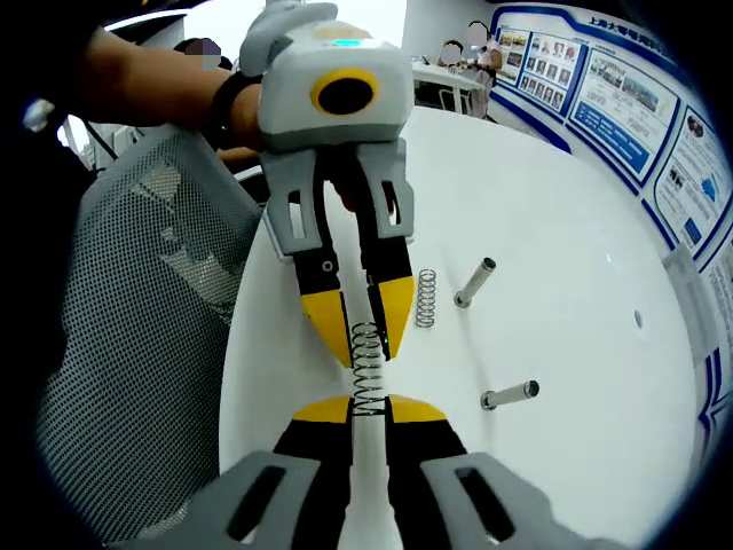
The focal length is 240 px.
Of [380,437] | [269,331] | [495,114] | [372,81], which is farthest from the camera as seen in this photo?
[495,114]

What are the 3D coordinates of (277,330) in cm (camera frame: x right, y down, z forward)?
(-7.6, 3.9, 18.6)

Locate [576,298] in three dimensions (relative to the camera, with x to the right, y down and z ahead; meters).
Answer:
(0.264, 0.019, 0.227)

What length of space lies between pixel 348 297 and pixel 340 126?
0.139 metres

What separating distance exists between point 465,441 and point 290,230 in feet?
0.618

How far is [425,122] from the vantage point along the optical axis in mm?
472

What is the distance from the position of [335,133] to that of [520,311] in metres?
0.226

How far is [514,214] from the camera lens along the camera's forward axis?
0.298 meters

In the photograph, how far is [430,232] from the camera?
10.17 inches

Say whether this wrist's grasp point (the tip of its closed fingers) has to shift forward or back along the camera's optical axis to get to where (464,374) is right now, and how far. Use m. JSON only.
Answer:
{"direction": "forward", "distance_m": 0.051}

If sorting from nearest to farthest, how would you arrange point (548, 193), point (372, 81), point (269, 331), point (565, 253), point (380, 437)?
point (372, 81), point (380, 437), point (269, 331), point (565, 253), point (548, 193)

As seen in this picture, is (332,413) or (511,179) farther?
(511,179)

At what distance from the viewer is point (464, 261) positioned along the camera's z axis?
24.0 cm

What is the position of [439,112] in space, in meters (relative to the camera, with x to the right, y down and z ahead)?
(0.193, -0.481, 0.540)

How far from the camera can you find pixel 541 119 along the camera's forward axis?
1.856 metres

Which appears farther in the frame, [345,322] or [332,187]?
[332,187]

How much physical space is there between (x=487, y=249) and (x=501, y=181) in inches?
7.42

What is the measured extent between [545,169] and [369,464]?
0.666 meters

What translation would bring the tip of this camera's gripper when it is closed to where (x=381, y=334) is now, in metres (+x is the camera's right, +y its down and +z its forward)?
(0.002, -0.034, 0.007)

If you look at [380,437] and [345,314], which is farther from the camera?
[380,437]

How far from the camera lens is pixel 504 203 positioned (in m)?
0.310

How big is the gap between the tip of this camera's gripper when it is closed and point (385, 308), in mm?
48

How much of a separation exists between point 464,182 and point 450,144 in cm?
14.6

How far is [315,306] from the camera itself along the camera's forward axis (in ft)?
0.395

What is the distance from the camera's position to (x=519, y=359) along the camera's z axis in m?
0.184

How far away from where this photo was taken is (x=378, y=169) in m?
0.125

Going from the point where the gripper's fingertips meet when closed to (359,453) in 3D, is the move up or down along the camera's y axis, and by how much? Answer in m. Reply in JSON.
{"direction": "down", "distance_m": 0.057}
